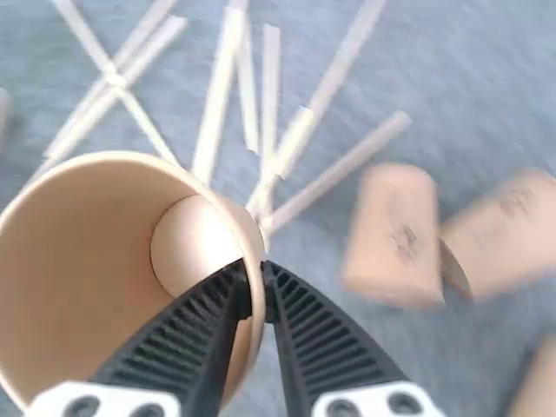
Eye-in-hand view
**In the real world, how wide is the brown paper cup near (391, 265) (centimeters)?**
6.4 cm.

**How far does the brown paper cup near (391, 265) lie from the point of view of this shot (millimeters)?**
266 mm.

